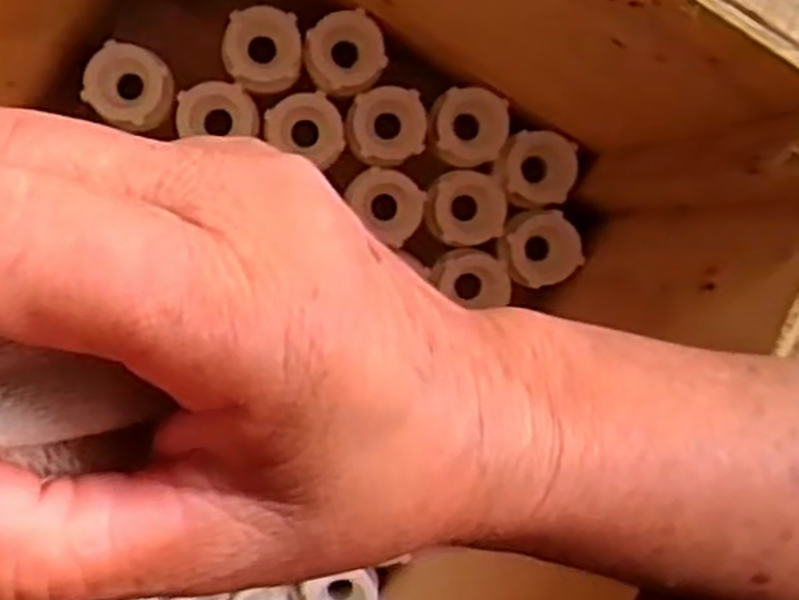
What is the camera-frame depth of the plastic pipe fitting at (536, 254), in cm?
49.9
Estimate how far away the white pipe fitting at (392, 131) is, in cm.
48.1
